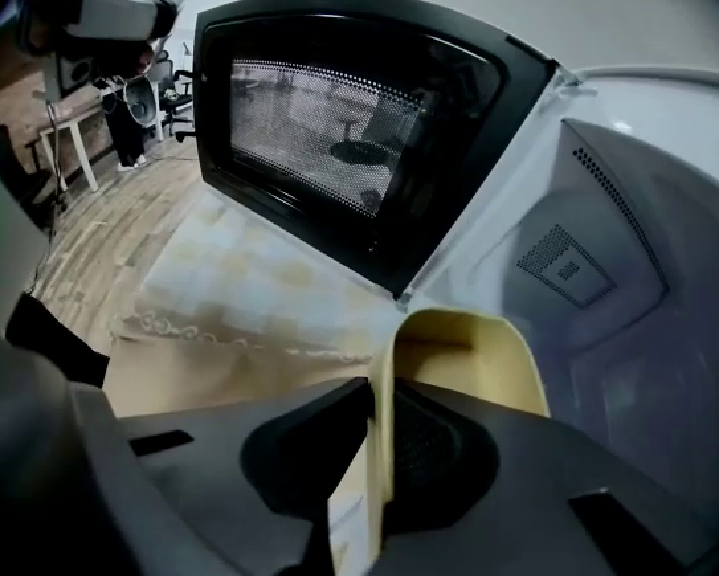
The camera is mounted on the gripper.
**camera to the spot at (350, 348) distance pls
Use mm.**
213

**Checking: how far is the spot at (380, 265) from my camera right now in mm?**
229

**how far is it the spot at (350, 348) to the spot at (497, 129)
Use mm.**
235

**Could you estimate how much farther the spot at (268, 139) is from the camera than the spot at (497, 129) in mm?**
91

